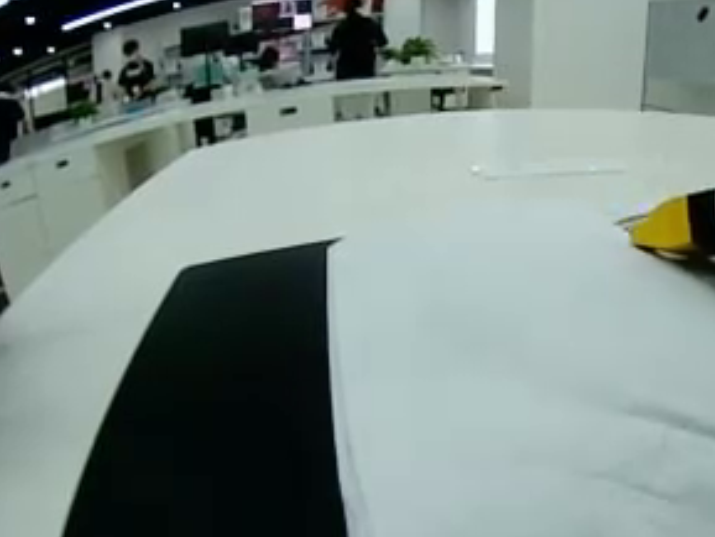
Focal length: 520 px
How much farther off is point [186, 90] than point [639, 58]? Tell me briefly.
2.80 metres.

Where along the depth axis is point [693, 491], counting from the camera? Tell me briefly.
It's roughly 0.11 metres from the lens.

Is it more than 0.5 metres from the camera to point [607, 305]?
No.

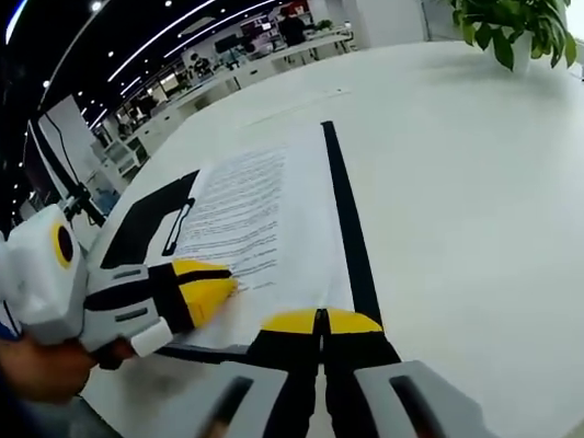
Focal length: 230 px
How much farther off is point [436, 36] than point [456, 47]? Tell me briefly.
1.39 metres.

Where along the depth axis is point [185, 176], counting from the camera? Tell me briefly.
It's roughly 0.41 metres from the lens.

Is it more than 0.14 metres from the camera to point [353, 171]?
Yes.

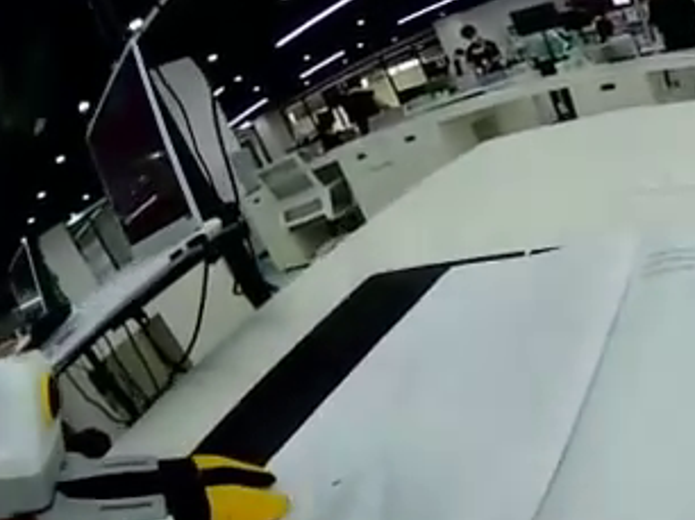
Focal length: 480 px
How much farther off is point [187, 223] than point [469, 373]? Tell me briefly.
0.27 metres.

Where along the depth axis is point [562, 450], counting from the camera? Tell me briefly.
It's roughly 0.17 metres from the lens.

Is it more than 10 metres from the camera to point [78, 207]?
No.

